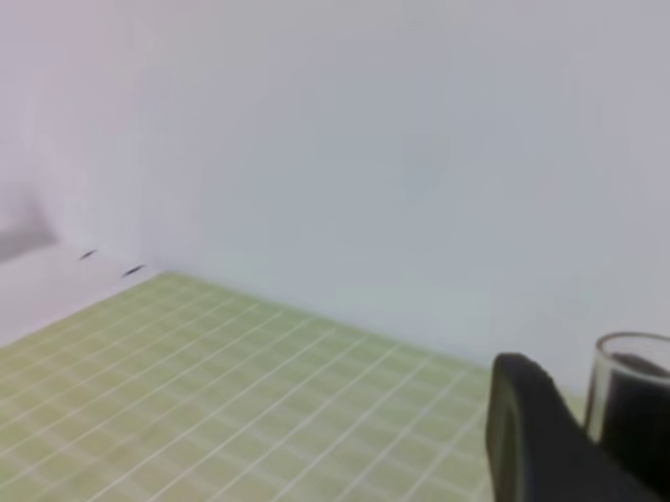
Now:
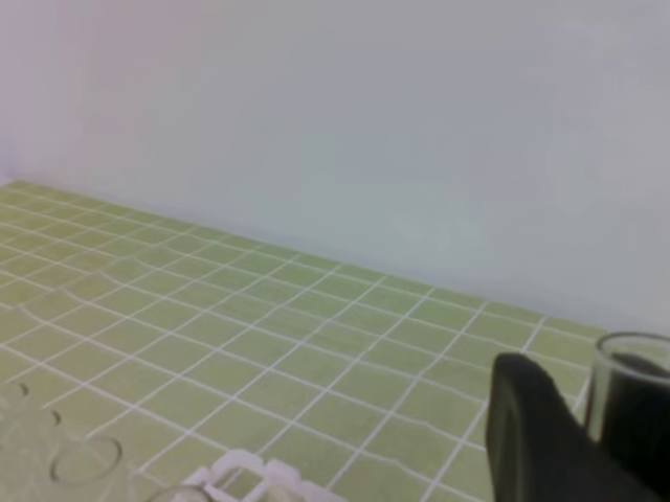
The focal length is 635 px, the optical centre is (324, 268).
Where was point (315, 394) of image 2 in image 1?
[424, 475]
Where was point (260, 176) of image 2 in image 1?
[365, 281]
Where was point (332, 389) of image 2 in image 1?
[436, 471]
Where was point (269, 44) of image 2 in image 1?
[373, 186]
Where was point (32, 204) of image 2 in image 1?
[181, 296]
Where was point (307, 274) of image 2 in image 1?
[407, 364]
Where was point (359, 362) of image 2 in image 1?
[455, 447]
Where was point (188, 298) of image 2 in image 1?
[317, 388]
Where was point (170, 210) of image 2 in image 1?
[290, 302]
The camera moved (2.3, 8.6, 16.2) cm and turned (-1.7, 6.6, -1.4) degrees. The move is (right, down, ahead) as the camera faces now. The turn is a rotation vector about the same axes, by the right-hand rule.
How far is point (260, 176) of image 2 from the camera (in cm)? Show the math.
In image 1: (365, 281)
Lens distortion: small
Without the rotation = (365, 281) rotated by (1.7, -6.6, 1.4) degrees = (292, 262)
Parallax in y = 262 - 176 = 86 px
Pixels from centre = 262 - 268 = -6 px
Depth = (focal length · move down - pixels from centre · move ahead) / parallax = (635 · 8.6 - (-6) · 16.2) / 86 = (5461 - (-97.2)) / 86 = 5558.2 / 86 = 64.6 cm
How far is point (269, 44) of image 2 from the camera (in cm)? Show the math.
In image 1: (373, 186)
Lens distortion: small
Without the rotation = (373, 186) rotated by (1.7, -6.6, 1.4) degrees = (302, 167)
Parallax in y = 167 - 44 = 123 px
Pixels from centre = 167 - 268 = -101 px
Depth = (focal length · move down - pixels from centre · move ahead) / parallax = (635 · 8.6 - (-101) · 16.2) / 123 = (5461 - (-1636.2)) / 123 = 7097.2 / 123 = 57.7 cm
